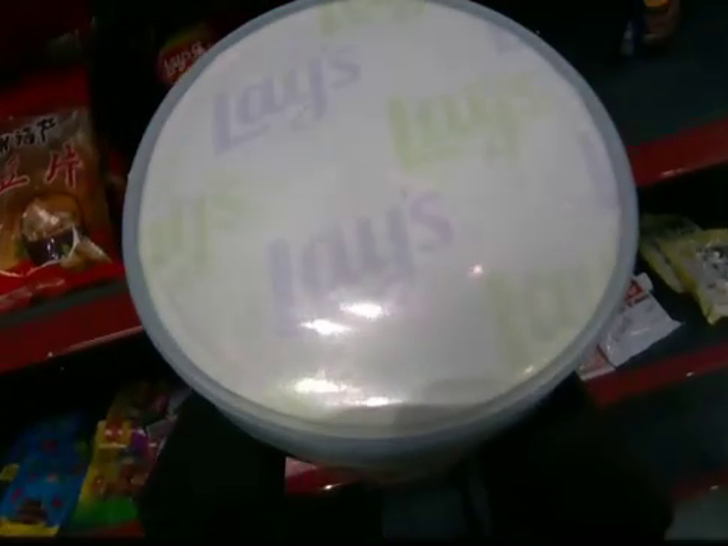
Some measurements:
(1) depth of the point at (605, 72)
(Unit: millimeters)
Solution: 619 mm
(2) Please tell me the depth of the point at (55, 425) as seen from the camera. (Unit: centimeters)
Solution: 85.1 cm
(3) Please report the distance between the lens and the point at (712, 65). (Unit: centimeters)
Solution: 57.6 cm
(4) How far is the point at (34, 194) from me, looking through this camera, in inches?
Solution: 18.6 in
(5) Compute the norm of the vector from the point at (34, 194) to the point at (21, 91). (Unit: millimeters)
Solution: 145 mm
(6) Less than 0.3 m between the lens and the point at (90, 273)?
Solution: no
